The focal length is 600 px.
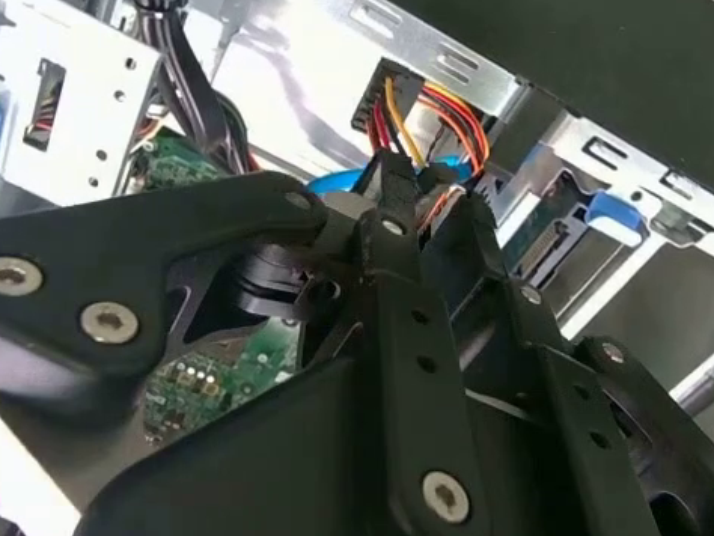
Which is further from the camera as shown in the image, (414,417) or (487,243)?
(487,243)

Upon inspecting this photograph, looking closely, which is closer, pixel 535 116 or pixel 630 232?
pixel 535 116

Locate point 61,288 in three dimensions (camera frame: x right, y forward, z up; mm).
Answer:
(-35, 72, -2)

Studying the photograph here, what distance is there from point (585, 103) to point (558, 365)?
75 mm

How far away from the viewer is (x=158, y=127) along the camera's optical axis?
312mm

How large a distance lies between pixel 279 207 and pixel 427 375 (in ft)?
0.15

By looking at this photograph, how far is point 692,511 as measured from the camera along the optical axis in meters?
0.09

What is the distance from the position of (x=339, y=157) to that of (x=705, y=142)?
22.7cm

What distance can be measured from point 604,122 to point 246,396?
13.90 inches

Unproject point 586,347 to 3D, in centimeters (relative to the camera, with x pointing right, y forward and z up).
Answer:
(4.4, 11.3, -1.5)

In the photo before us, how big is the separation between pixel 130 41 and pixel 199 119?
5.4 cm

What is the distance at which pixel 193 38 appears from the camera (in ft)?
0.84

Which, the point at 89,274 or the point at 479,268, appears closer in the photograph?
the point at 89,274

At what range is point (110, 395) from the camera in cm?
6.7

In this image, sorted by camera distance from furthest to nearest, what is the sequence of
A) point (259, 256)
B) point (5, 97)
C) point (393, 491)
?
1. point (5, 97)
2. point (259, 256)
3. point (393, 491)

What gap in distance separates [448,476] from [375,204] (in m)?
0.08

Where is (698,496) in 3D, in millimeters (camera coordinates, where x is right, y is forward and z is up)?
(53, 92, -36)

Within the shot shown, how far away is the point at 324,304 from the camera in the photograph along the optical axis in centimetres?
11.7

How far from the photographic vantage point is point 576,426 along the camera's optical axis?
3.29 inches

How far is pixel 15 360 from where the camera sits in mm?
65

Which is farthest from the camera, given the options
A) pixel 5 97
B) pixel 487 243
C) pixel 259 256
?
pixel 5 97

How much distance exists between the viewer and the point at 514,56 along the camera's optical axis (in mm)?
136

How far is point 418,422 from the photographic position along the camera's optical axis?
0.07 m
